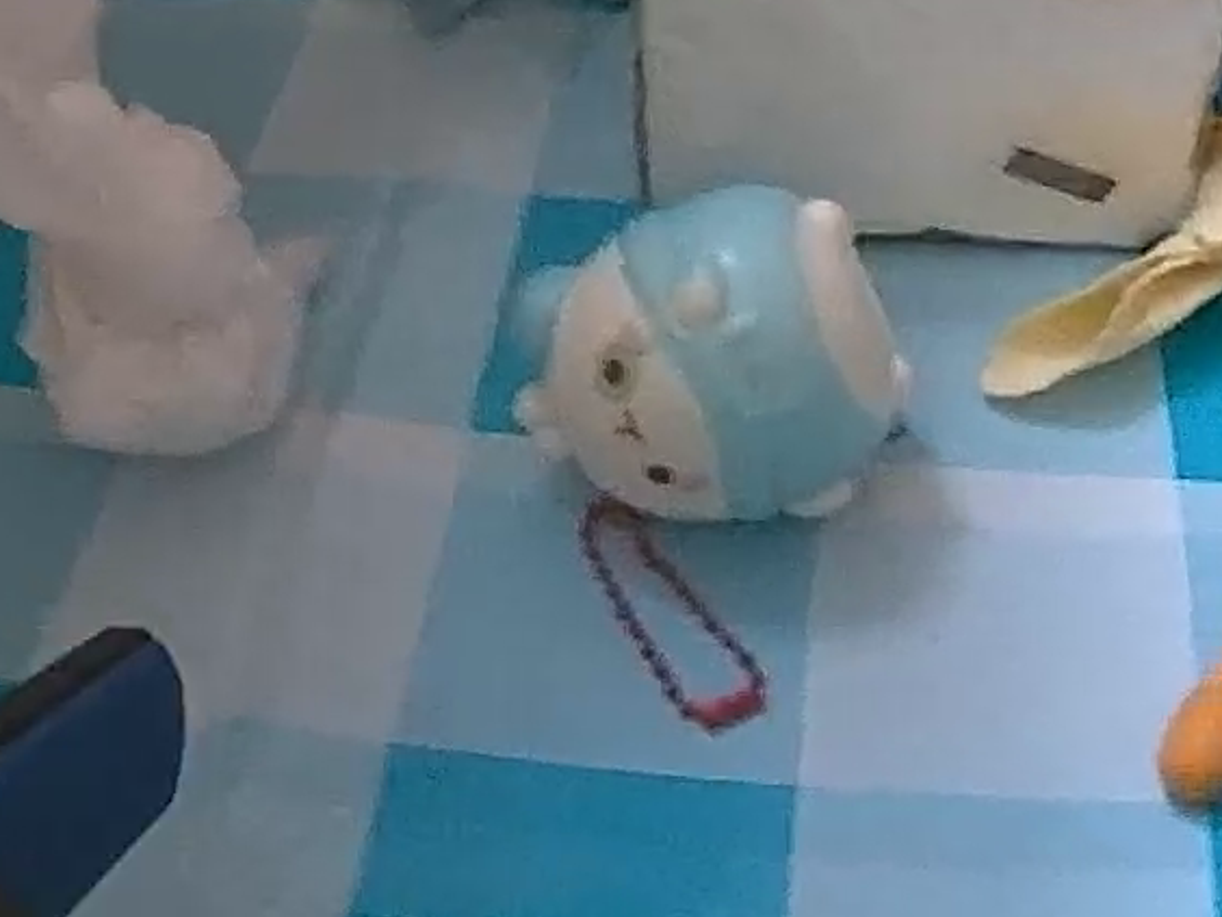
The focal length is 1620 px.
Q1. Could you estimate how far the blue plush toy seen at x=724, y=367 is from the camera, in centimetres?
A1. 21.3 cm from the camera.

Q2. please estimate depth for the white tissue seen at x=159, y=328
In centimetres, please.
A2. The camera is 23.0 cm from the white tissue seen at x=159, y=328.

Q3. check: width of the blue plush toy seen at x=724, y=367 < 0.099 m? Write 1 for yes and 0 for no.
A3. 1

